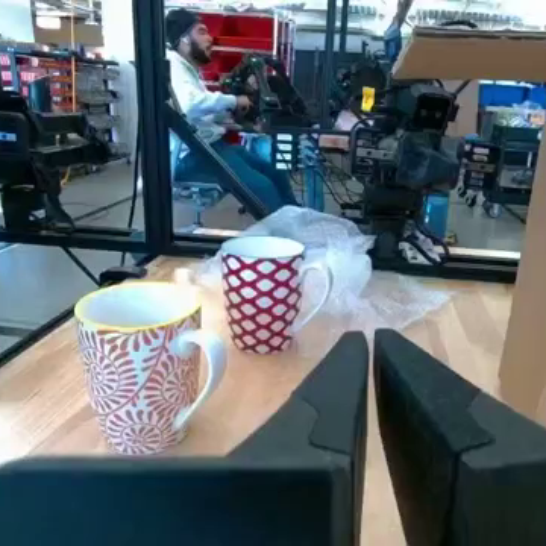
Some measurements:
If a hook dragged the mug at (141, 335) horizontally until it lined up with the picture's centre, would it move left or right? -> right
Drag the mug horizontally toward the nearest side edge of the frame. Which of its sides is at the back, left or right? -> right
